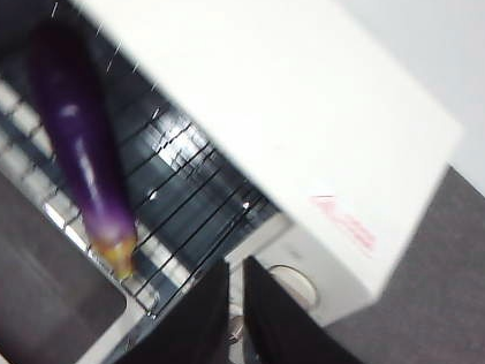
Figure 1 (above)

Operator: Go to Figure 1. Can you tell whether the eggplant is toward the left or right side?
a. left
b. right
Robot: a.
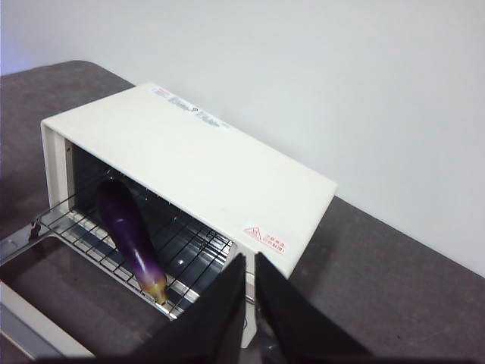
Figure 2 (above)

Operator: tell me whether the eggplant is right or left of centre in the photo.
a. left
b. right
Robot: a.
